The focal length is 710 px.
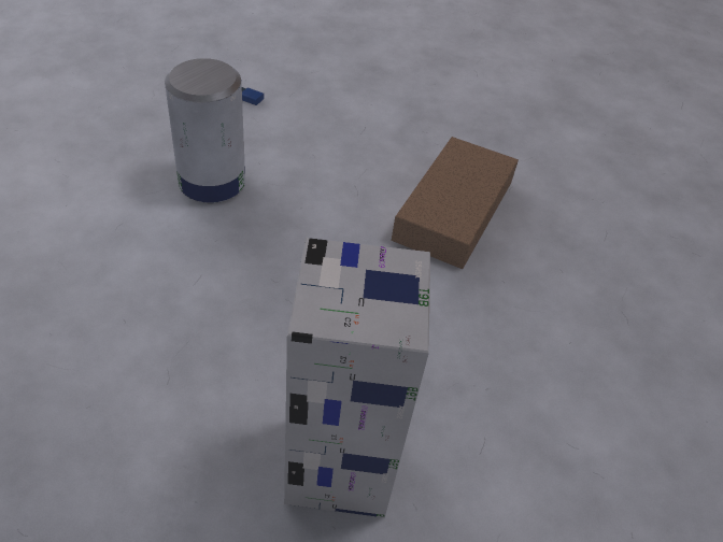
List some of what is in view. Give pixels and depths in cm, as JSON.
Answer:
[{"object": "box", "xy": [353, 372], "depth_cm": 35.7}, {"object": "can", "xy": [207, 129], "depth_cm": 60.6}, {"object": "plug", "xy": [252, 96], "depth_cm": 78.7}]

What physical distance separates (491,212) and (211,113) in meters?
0.272

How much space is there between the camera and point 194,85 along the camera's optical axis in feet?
1.949

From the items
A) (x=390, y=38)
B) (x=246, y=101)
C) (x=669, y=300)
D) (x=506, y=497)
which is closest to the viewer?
(x=506, y=497)

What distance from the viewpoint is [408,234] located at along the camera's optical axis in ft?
2.117

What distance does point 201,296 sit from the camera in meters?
0.595

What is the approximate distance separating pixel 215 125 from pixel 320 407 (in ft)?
1.041

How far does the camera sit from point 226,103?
1.961 ft

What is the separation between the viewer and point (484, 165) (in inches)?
27.49

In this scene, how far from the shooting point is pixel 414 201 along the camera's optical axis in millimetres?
653

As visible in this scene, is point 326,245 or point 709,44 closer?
point 326,245

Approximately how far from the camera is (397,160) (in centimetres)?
74.3

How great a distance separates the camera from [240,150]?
2.132 feet

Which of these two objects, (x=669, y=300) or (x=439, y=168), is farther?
(x=439, y=168)

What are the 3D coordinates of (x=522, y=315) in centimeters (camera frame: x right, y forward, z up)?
(13.7, 61.3, -3.8)

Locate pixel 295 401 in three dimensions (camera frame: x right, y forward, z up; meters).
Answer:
(-0.036, 0.382, -0.071)

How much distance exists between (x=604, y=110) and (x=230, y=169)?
1.490ft

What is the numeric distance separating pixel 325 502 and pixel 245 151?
397mm
